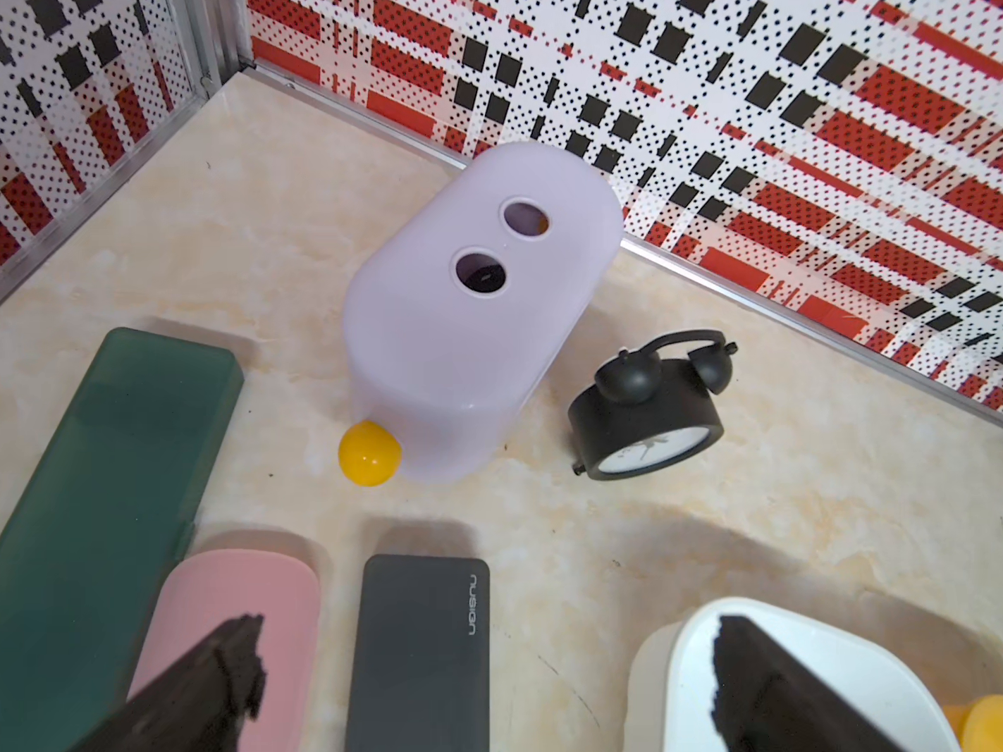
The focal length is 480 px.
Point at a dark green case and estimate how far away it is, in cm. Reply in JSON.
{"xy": [26, 679], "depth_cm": 19.9}
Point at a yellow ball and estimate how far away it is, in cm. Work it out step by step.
Location: (369, 450)
Edge pixels: (342, 437), (395, 472)
Apparent size = sqrt((395 - 342)^2 + (472 - 437)^2) = 64 px
Actual size: about 3.0 cm
Distance from the camera = focal length * actual size / apparent size = 480 * 3.0 / 64 = 22.5 cm
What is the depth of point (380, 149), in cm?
40.9
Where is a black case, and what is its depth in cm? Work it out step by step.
Location: (416, 743)
Edge pixels: (352, 677), (488, 677)
Apparent size = 488 - 352 = 136 px
Actual size: about 6.6 cm
Distance from the camera = focal length * actual size / apparent size = 480 * 6.6 / 136 = 23.3 cm
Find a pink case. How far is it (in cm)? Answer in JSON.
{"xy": [223, 585], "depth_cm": 24.0}
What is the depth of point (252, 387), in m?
0.297
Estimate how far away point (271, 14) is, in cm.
41.7
